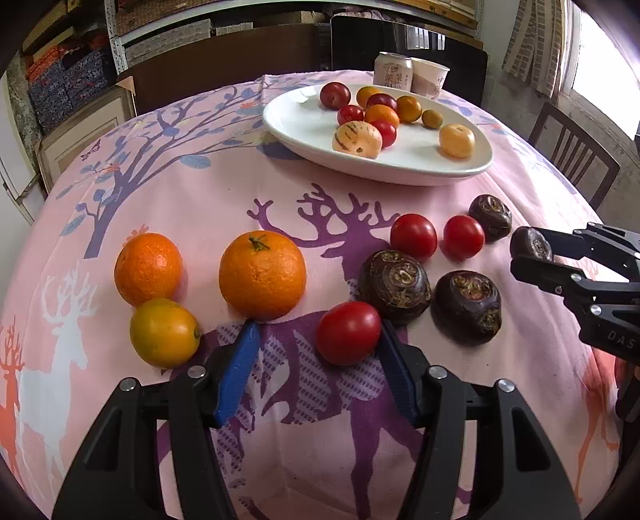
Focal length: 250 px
If I tell you to grab whichever is farther right in the image, which do you take, the yellow citrus or the red tomato at x=348, y=333?
A. the red tomato
B. the yellow citrus
Answer: A
Would moving the gripper leftward in the image take it from the red tomato at x=348, y=333 toward the yellow citrus?
A. yes
B. no
Answer: A
